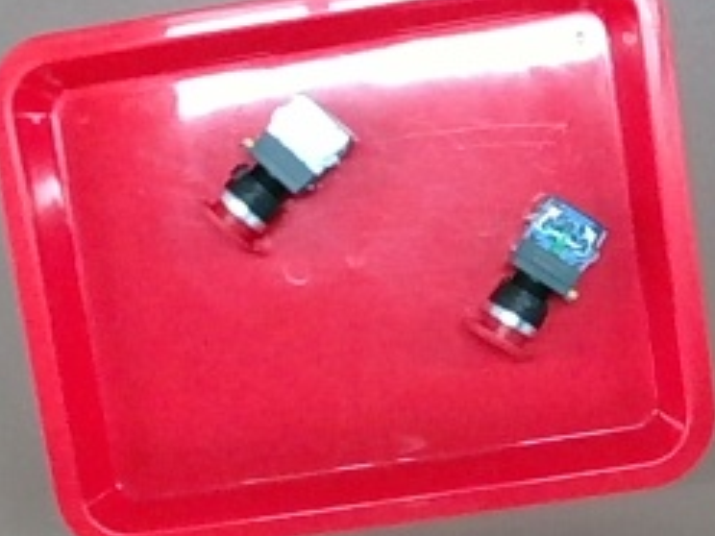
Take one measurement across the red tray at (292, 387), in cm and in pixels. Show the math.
Physical span ≈ 33.0 cm
Opposite edges: (23, 300), (691, 207)
Span in pixels = √((691 − 23)² + (300 − 207)²) = 674 px
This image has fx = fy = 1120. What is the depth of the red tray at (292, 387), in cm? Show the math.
Depth = focal length × physical span ÷ span in pixels = 1120 × 33.0 ÷ 674 = 54.8 cm
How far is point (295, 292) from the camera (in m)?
0.574
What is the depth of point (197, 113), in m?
0.566
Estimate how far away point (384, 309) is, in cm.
57.3
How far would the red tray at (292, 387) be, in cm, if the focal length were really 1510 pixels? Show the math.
Depth = focal length × physical span ÷ span in pixels = 1510 × 33.0 ÷ 674 = 73.9 cm
